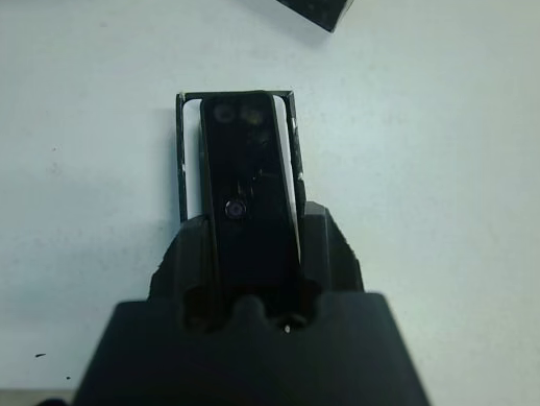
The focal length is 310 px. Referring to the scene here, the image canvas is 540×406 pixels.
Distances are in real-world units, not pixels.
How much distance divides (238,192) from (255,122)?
0.027 metres

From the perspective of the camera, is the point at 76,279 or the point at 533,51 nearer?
the point at 76,279

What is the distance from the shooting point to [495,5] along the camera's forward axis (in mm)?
192

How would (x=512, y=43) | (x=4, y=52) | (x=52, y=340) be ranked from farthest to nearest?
(x=512, y=43) > (x=4, y=52) > (x=52, y=340)

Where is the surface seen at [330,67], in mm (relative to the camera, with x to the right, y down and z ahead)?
(31, -68, 164)

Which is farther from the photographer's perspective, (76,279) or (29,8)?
(29,8)

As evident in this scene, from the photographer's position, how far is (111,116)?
0.138m

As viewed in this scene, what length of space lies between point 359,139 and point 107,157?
11.7 cm

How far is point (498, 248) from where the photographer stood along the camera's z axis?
15.7 cm

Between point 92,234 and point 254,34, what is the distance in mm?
122

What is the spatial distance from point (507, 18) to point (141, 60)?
20.8 centimetres

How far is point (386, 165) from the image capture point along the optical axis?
0.157 meters

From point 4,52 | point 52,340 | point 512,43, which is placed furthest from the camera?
point 512,43

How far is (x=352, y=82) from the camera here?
0.164m

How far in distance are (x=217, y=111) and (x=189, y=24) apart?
6.9 centimetres

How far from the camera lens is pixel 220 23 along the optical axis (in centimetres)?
15.8

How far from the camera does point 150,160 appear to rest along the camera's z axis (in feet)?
0.450

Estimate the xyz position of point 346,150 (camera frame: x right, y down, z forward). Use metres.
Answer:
(0.037, -0.025, 0.155)

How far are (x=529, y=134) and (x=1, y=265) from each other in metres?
0.263

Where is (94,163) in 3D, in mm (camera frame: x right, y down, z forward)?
(-76, -17, 133)

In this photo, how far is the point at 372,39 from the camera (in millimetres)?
172

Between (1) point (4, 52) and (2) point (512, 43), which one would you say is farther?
(2) point (512, 43)

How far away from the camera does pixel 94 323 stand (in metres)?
0.118
